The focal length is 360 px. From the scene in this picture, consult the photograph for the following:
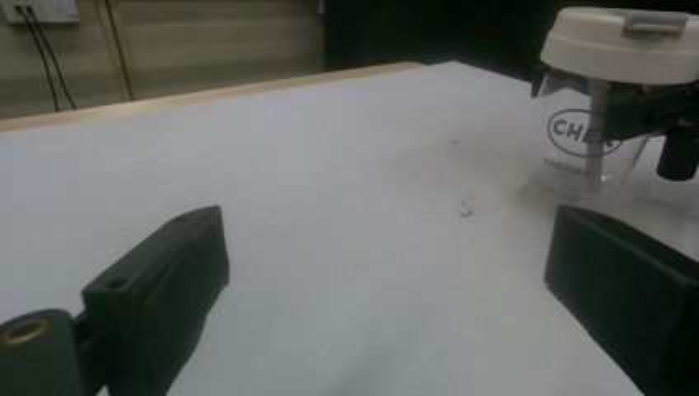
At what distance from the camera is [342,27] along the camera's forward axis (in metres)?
1.582

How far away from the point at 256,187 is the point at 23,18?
4.272ft

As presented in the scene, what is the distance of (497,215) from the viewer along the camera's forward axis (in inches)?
10.49

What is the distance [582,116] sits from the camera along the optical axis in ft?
0.717

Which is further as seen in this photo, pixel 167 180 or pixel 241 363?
pixel 167 180

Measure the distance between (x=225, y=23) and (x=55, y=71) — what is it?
2.101 feet

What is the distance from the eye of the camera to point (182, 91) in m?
1.516

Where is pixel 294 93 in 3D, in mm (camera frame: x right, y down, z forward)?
(-71, -134, 455)

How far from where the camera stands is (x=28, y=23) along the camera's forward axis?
42.21 inches

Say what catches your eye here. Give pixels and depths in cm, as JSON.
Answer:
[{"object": "jar", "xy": [584, 141], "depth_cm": 22.4}]

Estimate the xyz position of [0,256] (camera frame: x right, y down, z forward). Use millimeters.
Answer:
(-195, 32, 199)

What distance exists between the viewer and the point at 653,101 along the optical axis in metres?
0.195

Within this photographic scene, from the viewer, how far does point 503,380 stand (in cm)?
15.9

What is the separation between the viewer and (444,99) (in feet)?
1.589

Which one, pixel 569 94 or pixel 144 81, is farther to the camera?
pixel 144 81

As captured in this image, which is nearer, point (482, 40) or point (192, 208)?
point (192, 208)

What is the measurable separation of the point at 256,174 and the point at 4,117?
133.5cm

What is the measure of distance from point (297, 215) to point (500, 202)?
15.9 centimetres
